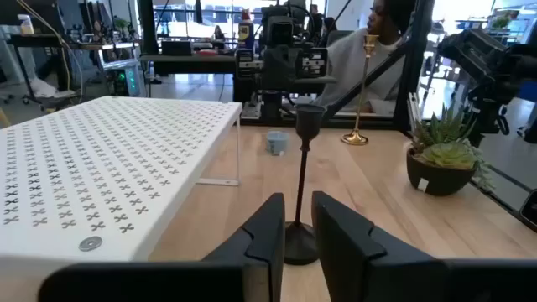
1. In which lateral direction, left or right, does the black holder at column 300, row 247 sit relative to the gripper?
right
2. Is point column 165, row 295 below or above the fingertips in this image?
below
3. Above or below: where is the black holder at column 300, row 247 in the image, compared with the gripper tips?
below
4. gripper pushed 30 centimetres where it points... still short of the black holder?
no
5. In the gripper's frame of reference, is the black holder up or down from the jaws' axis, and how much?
14.9 centimetres down
